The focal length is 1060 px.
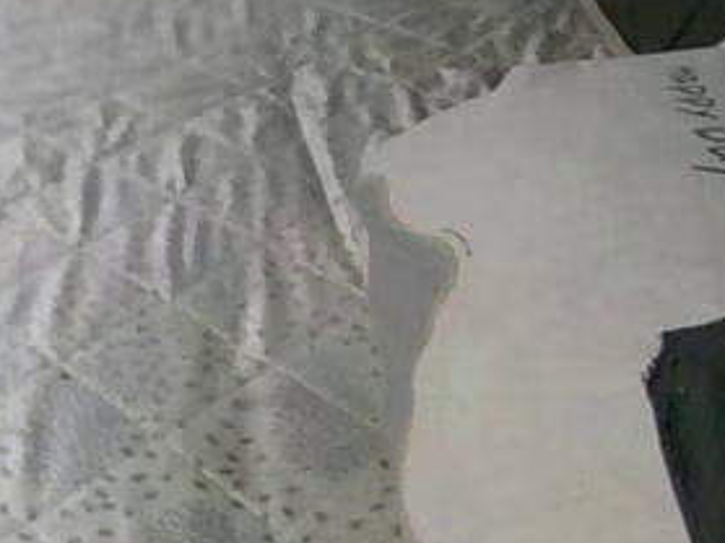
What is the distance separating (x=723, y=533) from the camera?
0.097m

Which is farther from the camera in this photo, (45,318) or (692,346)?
(45,318)

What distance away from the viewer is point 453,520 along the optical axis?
45.2 cm

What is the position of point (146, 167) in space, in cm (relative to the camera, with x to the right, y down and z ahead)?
(-17.9, -8.6, 86.2)

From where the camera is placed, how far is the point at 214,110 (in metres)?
0.939

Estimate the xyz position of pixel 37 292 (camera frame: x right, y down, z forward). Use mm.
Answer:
(-230, 15, 726)

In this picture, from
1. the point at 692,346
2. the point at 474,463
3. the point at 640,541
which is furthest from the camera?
the point at 474,463

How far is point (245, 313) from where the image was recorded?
0.718m

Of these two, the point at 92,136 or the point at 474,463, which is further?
the point at 92,136

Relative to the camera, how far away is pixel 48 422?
0.625 metres

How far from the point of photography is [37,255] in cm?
76.0

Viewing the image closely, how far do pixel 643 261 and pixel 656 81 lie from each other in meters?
0.200

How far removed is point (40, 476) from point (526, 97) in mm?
373

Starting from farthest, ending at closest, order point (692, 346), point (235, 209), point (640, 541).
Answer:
point (235, 209), point (640, 541), point (692, 346)

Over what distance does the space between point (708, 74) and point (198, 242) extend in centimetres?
36.0

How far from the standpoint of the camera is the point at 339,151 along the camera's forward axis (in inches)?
34.96

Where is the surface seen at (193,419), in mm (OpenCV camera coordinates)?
(-103, 90, 635)

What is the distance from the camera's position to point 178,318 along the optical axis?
70.9cm

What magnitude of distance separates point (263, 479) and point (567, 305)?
8.44 inches

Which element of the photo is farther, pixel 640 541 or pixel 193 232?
pixel 193 232

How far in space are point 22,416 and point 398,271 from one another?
0.805ft

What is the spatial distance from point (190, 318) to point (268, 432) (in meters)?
0.120

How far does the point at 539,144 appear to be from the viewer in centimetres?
60.5
